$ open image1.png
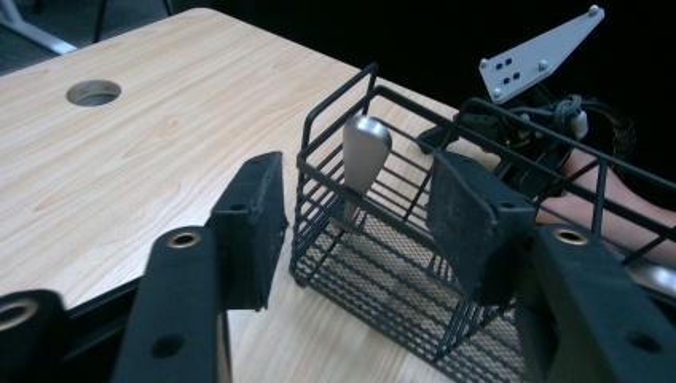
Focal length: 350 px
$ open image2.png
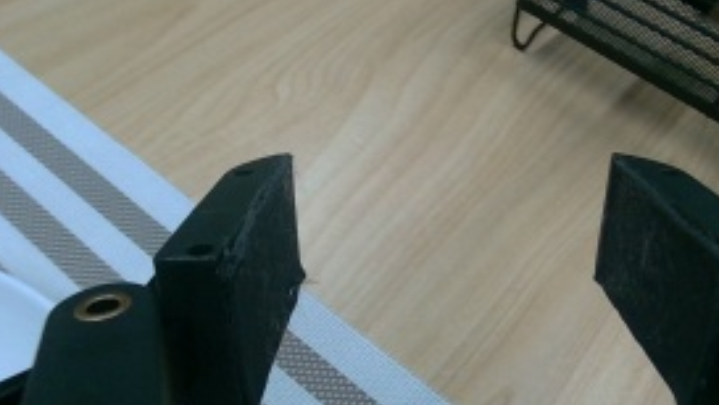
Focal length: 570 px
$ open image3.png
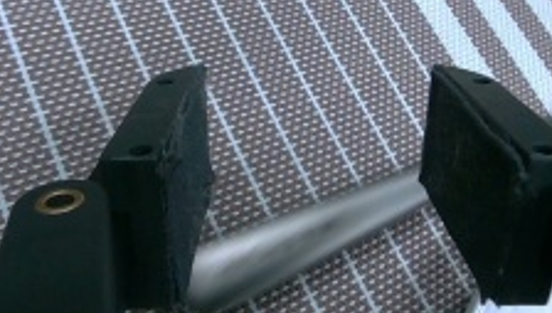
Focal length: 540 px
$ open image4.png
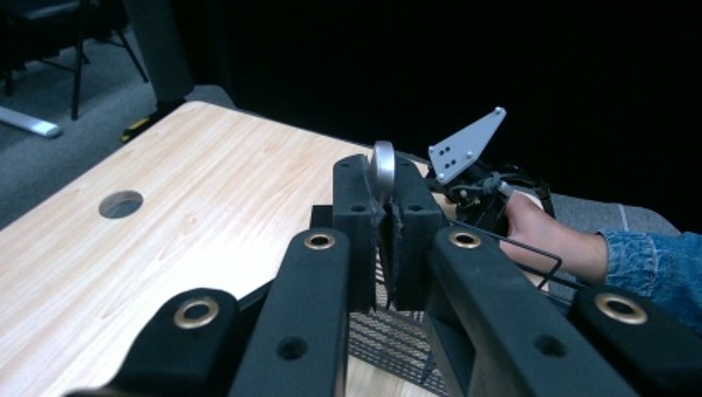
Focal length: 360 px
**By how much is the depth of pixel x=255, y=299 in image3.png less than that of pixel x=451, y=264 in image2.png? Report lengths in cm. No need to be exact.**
9 cm

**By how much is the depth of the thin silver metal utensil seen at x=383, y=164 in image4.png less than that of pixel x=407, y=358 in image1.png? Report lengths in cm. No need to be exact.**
14 cm

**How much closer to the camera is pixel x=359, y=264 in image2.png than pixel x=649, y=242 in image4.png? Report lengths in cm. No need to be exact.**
16 cm

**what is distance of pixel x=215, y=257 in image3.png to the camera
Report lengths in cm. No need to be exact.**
12 cm

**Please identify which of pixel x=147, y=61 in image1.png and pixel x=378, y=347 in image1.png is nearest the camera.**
pixel x=378, y=347 in image1.png

